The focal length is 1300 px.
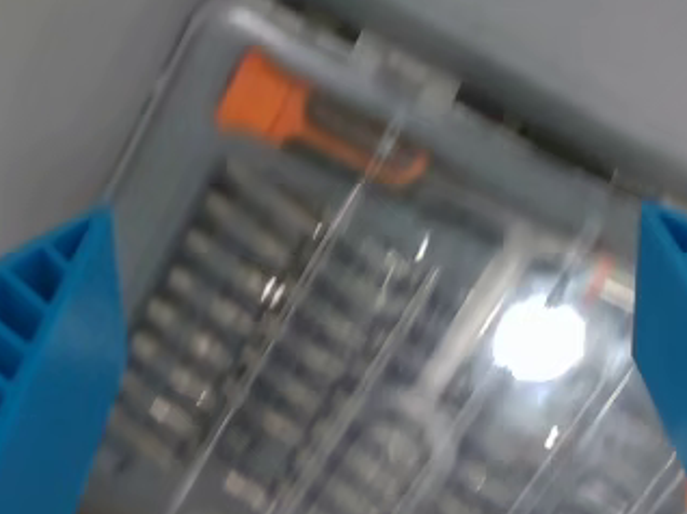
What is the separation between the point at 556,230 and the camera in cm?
29.6

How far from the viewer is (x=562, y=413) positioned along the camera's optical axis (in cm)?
31.3

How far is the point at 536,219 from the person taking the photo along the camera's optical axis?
29.5cm

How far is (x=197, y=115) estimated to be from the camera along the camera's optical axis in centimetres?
28.8

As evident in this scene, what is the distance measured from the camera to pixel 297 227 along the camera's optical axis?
297 millimetres

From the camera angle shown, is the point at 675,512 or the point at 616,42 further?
the point at 675,512

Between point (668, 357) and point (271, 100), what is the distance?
159 millimetres

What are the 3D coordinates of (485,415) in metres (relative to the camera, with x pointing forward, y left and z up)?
(0.314, -0.034, -0.038)

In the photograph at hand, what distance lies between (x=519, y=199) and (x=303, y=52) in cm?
5.9

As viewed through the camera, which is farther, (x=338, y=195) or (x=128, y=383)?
(x=128, y=383)

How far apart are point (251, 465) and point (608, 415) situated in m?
0.09

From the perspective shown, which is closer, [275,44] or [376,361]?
[275,44]

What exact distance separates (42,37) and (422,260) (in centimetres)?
10.0

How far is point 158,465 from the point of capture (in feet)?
1.06

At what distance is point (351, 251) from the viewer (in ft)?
0.98

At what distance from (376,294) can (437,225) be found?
0.072 feet

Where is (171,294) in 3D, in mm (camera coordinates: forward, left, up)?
(306, 40, -9)

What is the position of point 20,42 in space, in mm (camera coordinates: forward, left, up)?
(296, 73, 49)

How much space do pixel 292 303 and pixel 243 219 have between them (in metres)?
0.02

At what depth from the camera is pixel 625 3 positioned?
29.2 cm

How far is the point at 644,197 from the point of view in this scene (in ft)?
0.97
